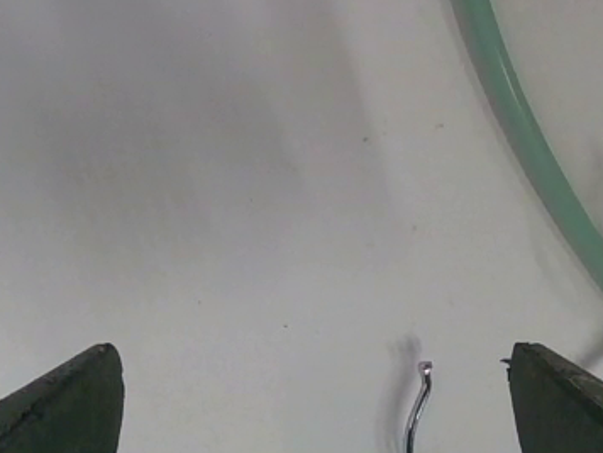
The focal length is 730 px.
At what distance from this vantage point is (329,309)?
0.707 feet

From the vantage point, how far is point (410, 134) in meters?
0.225

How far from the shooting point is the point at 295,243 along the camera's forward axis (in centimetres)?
21.9

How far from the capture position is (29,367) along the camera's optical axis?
212mm

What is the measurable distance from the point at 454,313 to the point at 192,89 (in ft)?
0.344

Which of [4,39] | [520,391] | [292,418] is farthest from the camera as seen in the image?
[4,39]

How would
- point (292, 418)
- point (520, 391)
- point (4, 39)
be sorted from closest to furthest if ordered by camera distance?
point (520, 391) < point (292, 418) < point (4, 39)

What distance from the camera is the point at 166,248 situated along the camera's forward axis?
0.218 meters

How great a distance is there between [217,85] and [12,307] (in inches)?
3.55

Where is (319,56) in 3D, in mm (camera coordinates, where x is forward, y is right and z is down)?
(230, 6, -52)

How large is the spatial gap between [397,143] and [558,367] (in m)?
0.114

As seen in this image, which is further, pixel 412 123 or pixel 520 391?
pixel 412 123

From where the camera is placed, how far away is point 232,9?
232mm

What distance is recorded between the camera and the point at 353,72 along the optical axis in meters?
0.229

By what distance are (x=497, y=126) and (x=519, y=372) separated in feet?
0.343

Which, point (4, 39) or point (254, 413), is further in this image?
point (4, 39)

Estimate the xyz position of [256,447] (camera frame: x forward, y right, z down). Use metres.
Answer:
(0.208, -0.013, 0.064)

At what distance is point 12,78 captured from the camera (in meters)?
0.228

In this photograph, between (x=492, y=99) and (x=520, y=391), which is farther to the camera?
(x=492, y=99)

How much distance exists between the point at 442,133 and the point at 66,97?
0.116 m

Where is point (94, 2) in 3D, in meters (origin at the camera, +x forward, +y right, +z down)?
(0.232, -0.064, -0.069)

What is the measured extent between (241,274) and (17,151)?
0.253ft

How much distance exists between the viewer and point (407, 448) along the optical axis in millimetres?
208
